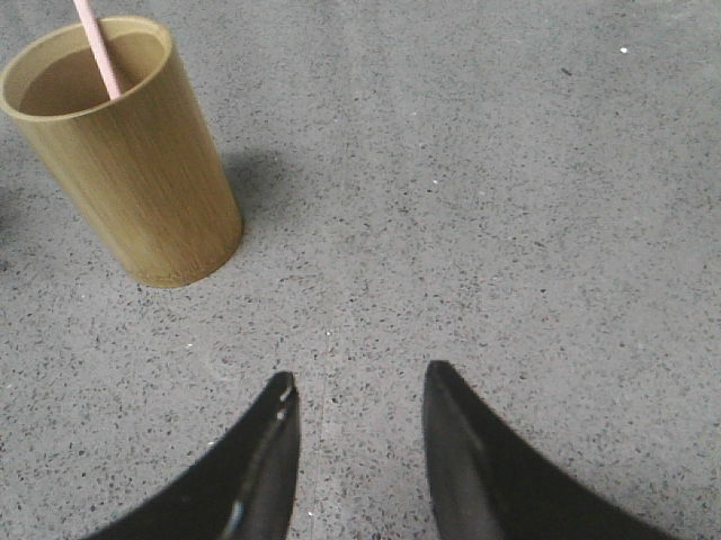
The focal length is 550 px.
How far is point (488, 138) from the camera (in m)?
0.391
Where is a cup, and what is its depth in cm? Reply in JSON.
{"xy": [133, 158], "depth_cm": 25.6}
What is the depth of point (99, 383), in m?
0.301
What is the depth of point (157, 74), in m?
0.247
